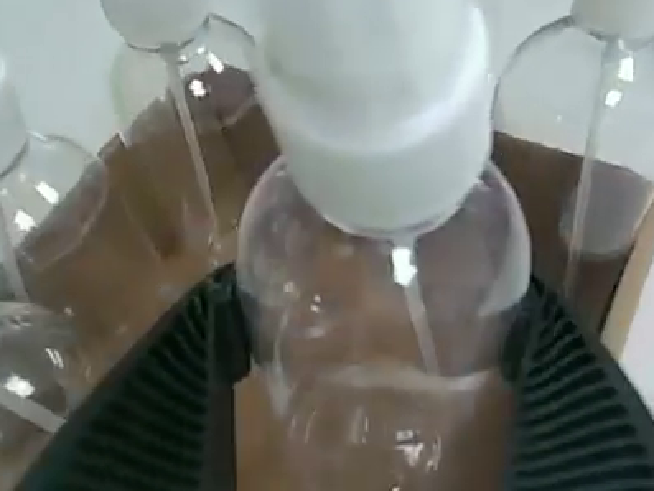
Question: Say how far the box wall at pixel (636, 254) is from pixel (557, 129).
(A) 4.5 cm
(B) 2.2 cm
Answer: A

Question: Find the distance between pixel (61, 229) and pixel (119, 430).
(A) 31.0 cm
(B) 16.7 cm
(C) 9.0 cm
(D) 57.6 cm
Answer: C

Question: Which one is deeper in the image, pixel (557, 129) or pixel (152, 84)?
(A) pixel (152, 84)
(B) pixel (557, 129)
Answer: A

